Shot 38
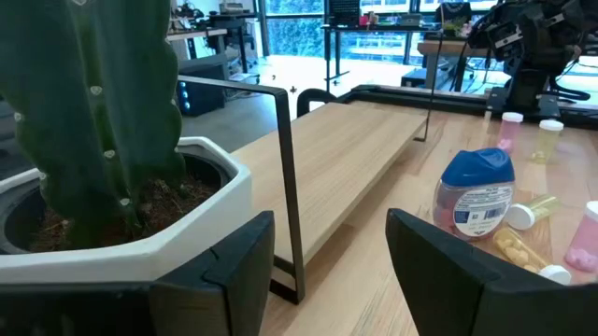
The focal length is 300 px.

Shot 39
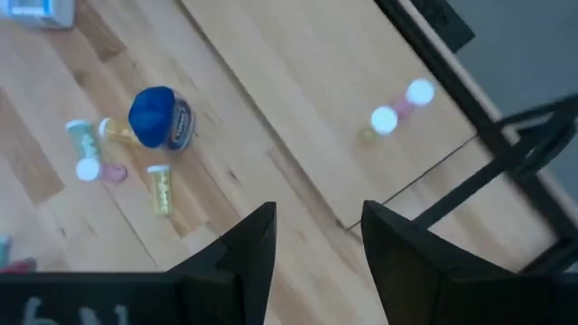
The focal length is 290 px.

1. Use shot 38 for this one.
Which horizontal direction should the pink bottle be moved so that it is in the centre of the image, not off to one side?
left
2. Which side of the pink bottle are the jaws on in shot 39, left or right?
right
